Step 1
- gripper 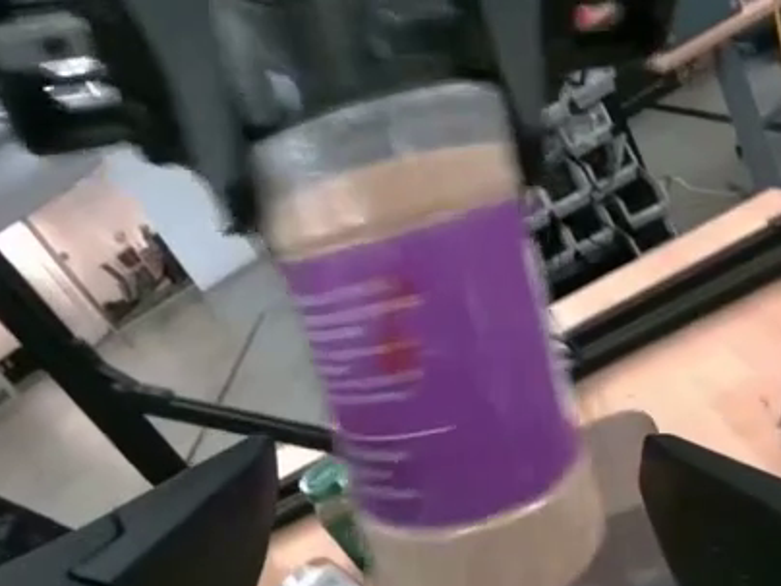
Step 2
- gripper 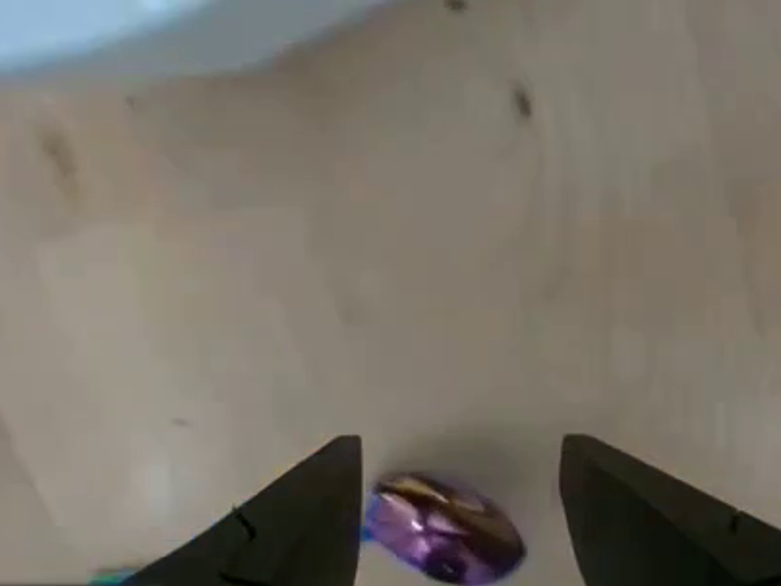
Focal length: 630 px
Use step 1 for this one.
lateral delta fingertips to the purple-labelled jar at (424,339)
6mm to the left

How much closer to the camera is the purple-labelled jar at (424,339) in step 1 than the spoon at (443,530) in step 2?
57mm

